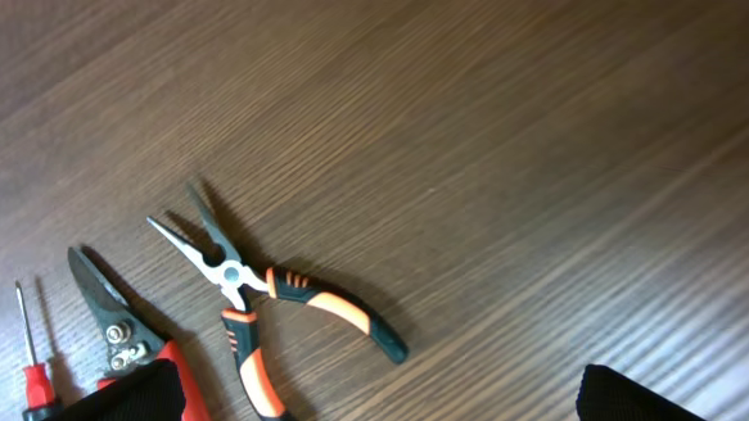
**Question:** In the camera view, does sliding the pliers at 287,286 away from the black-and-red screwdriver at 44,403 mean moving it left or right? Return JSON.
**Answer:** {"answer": "right"}

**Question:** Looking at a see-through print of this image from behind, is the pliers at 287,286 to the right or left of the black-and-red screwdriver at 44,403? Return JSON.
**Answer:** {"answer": "left"}

